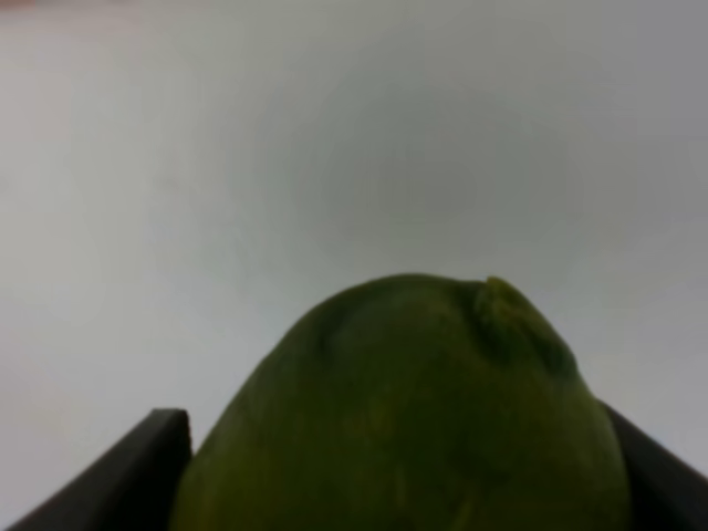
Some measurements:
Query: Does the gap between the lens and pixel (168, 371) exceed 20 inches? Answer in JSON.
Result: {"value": false}
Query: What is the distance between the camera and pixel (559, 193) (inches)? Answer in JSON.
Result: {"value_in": 7}
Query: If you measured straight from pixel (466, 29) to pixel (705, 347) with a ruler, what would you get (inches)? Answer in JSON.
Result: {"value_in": 5}
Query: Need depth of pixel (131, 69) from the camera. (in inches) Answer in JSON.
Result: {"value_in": 7}
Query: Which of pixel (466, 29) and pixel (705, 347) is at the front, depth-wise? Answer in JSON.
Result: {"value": "pixel (466, 29)"}
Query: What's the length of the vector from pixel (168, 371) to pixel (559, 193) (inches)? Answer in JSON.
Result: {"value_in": 5}
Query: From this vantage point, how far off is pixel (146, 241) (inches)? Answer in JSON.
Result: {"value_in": 7}
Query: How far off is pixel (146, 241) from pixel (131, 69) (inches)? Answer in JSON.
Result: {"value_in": 2}
